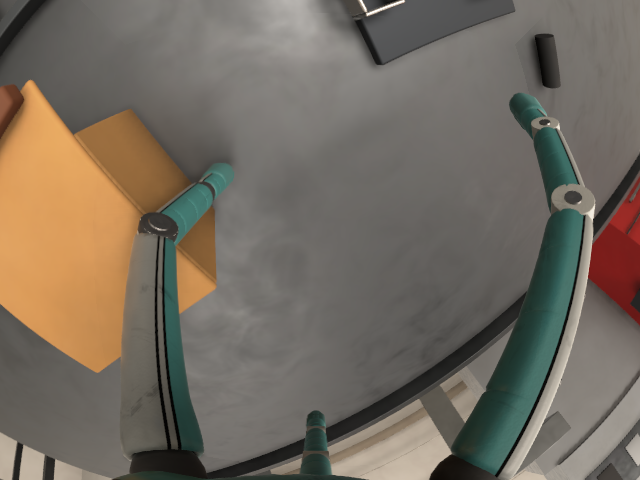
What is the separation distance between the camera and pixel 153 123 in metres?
0.145

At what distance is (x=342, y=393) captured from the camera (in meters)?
0.398

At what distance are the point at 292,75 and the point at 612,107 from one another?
0.567 metres

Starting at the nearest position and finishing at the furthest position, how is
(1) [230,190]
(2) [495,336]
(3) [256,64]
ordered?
(3) [256,64] → (1) [230,190] → (2) [495,336]

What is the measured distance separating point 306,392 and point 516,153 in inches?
15.66

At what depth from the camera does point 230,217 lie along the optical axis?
19.5cm

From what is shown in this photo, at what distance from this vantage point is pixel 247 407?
0.341 metres

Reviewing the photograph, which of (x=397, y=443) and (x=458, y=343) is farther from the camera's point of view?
(x=397, y=443)

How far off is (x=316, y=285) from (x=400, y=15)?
225mm

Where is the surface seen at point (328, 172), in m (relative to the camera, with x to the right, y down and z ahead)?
(0.006, -0.048, 0.201)

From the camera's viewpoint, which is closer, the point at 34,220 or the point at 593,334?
the point at 34,220

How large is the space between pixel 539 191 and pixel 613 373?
76.61 inches

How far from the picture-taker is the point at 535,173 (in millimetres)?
282

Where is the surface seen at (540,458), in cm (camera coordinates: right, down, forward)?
(128.7, 127.5, 98.0)

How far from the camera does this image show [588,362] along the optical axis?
116.3 centimetres

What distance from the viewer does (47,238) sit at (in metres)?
0.082

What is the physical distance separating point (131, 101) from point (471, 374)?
2131mm

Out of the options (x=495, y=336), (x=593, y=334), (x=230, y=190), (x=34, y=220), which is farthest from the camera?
(x=593, y=334)

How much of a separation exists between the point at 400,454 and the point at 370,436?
1.572 ft

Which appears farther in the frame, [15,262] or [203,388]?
[203,388]

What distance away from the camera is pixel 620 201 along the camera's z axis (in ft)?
1.370

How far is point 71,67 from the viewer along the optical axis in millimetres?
104

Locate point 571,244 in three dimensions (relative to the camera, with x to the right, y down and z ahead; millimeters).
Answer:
(60, 1, 50)
